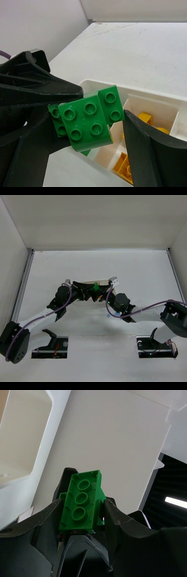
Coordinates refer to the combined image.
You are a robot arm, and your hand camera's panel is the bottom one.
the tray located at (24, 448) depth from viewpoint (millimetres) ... 265
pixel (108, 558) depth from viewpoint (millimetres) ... 161
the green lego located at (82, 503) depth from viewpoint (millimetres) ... 132
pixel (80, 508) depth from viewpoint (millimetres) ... 130
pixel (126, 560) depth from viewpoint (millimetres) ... 68
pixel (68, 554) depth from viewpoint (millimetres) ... 143
